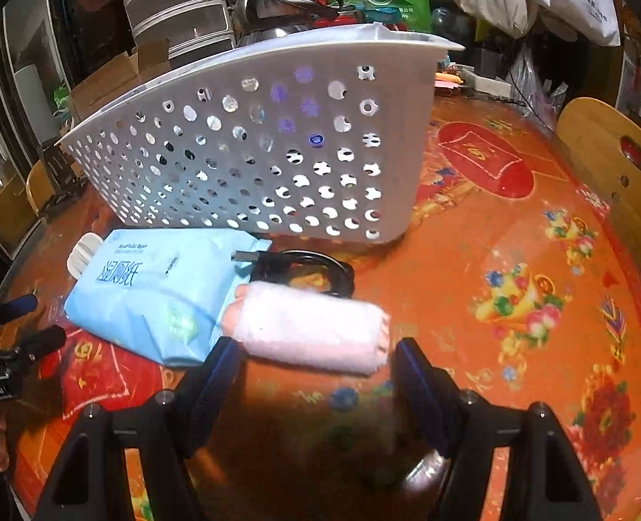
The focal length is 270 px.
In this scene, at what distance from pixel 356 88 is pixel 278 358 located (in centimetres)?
11.7

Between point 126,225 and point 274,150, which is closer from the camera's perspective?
point 274,150

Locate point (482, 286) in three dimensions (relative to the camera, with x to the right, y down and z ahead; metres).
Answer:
(0.099, 0.015, 0.145)

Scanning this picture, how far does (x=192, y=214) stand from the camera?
17.3 centimetres

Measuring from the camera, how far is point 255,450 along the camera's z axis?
0.104 metres

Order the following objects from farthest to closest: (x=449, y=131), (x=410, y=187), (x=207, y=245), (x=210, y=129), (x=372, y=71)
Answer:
(x=449, y=131)
(x=207, y=245)
(x=410, y=187)
(x=210, y=129)
(x=372, y=71)

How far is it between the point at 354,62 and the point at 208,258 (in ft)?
0.405

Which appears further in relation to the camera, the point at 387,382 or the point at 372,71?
the point at 387,382

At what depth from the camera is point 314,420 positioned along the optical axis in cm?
11.2

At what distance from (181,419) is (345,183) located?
0.119 m

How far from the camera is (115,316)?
0.417 feet

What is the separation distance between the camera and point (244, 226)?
173mm

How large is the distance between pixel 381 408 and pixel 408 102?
0.132 m

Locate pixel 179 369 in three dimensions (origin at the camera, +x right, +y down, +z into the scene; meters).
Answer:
(-0.082, 0.063, 0.135)

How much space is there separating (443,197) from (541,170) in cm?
16.6

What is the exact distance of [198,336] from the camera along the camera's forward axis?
4.80 inches

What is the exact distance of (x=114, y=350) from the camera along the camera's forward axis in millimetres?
146

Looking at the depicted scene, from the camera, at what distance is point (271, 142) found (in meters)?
0.113

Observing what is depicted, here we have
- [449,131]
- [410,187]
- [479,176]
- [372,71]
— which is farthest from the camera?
[449,131]

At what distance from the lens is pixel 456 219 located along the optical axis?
0.604 ft

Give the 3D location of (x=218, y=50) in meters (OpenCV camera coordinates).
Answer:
(-0.227, -0.477, 0.448)

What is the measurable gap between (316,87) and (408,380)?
0.120 m

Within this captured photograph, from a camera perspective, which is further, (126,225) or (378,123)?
(126,225)
